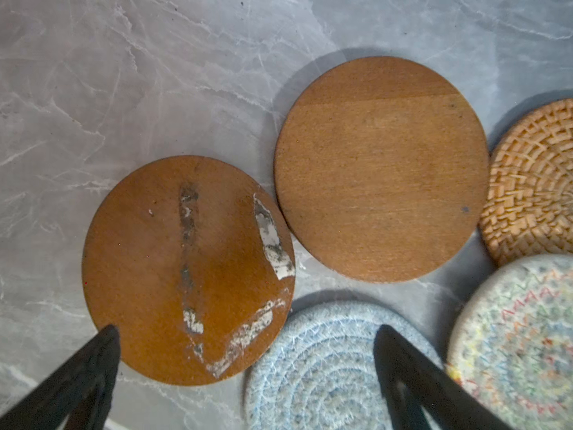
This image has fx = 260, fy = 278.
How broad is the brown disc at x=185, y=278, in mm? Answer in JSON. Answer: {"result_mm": 108}
